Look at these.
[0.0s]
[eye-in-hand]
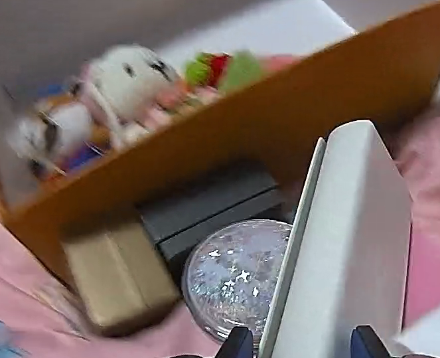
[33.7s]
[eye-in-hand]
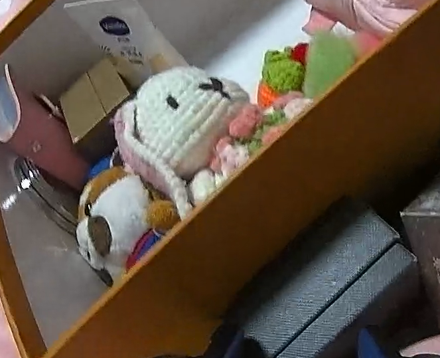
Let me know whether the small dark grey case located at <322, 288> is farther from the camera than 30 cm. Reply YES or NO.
NO
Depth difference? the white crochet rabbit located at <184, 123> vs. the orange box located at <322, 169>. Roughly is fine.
~6 cm
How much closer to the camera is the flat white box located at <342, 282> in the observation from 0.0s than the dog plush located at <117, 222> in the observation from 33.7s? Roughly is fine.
7 cm
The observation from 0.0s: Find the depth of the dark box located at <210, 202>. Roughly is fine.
~26 cm
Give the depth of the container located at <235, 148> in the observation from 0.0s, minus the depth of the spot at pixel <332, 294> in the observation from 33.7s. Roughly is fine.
12 cm
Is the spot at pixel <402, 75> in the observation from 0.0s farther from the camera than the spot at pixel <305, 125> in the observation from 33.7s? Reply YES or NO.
YES
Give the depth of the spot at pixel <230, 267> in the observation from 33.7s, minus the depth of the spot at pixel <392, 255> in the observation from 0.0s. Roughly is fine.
-4 cm
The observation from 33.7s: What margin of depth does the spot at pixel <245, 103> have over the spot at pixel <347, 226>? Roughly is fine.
~6 cm
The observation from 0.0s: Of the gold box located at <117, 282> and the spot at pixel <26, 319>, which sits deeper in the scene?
the spot at pixel <26, 319>
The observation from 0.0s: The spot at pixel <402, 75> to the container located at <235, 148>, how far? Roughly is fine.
~12 cm
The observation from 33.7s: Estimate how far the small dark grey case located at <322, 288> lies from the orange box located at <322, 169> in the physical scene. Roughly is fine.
~4 cm
